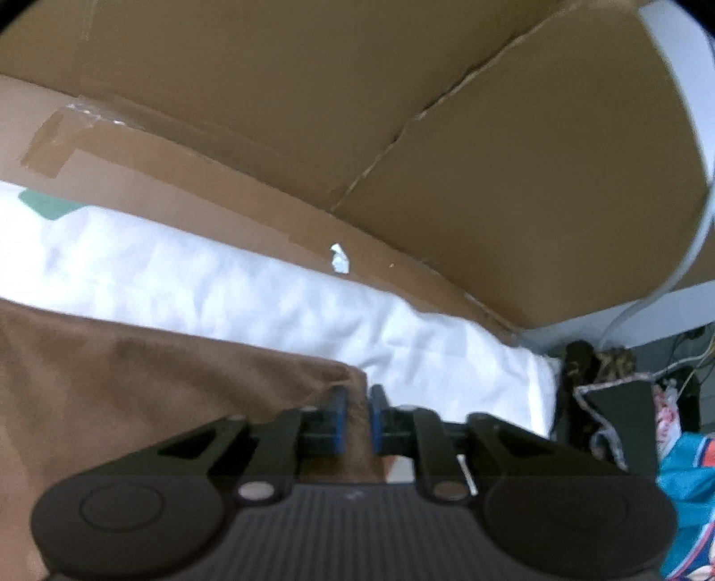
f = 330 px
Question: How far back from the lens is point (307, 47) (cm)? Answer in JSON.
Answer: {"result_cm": 13.5}

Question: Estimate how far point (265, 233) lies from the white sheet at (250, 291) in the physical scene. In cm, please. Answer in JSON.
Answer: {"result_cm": 5.5}

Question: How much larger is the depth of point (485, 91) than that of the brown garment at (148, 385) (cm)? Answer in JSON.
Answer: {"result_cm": 2.2}

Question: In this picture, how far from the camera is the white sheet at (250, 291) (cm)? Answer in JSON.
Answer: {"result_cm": 15.7}

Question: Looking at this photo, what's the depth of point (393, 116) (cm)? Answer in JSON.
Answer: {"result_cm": 16.0}

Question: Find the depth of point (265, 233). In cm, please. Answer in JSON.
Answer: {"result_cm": 19.6}

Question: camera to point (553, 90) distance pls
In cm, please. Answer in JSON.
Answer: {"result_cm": 11.1}

